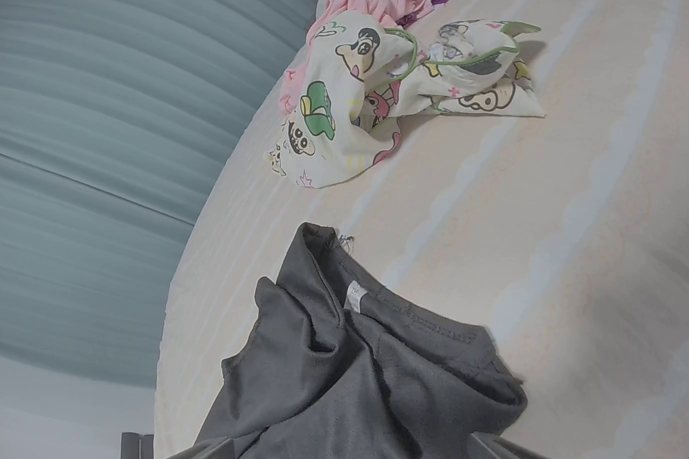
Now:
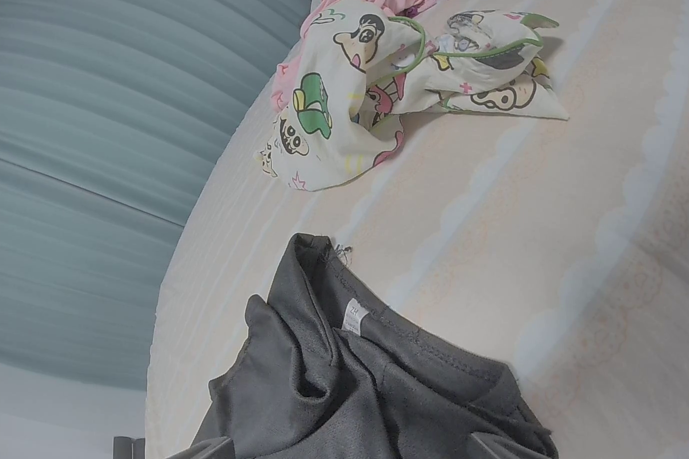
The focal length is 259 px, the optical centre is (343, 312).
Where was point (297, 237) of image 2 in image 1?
[304, 226]
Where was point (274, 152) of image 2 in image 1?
[283, 152]
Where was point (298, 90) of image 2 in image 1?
[305, 97]
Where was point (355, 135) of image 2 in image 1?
[356, 136]
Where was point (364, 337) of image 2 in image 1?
[363, 314]
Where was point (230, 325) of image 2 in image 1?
[240, 313]
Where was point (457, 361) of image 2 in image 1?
[442, 328]
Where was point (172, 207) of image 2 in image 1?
[181, 206]
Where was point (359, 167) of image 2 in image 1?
[360, 165]
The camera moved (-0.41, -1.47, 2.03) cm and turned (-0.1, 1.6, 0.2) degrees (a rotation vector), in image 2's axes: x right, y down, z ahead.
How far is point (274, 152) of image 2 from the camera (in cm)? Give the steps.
Same point in image 1: (283, 152)
Lens distortion: too large to triangulate
Depth by eye: about 26.0 cm
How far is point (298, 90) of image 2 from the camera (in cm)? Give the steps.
Same point in image 1: (305, 97)
Lens distortion: too large to triangulate
Depth by eye: about 15.3 cm
